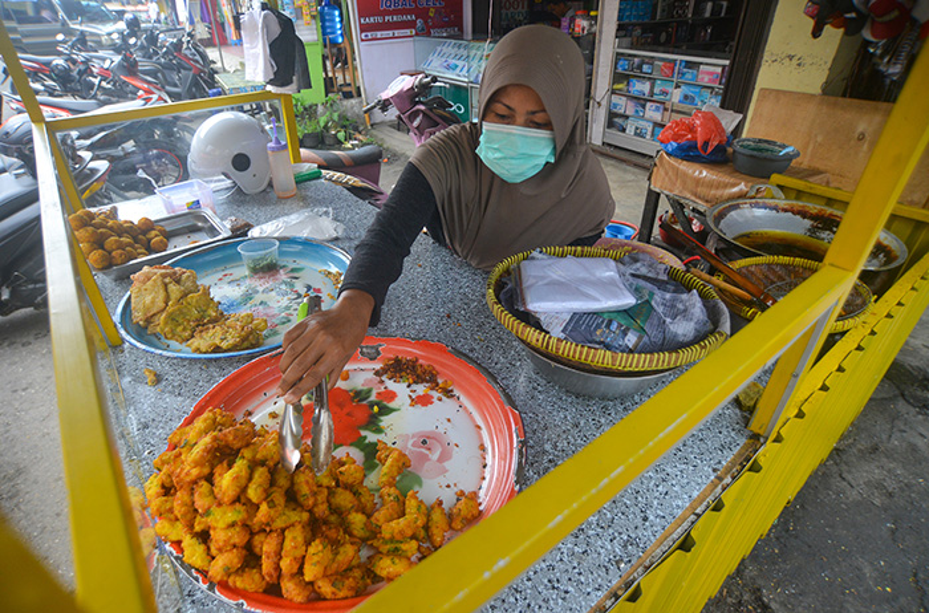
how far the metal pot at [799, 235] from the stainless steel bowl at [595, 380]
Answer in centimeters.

75.1 cm.

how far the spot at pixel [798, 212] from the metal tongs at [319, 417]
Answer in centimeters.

116.4 cm.

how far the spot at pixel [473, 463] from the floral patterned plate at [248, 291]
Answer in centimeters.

65.9 cm.

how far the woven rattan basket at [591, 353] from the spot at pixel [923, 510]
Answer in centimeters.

150.0 cm.

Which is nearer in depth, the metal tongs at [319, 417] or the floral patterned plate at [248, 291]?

The metal tongs.

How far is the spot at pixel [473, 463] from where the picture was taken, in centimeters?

75.7 cm.

